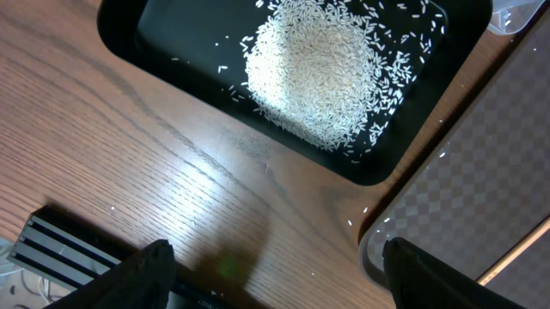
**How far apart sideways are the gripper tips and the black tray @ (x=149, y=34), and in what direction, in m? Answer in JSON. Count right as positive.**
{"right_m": -0.114}

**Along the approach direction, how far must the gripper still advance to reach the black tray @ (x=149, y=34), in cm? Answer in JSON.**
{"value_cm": 20.1}

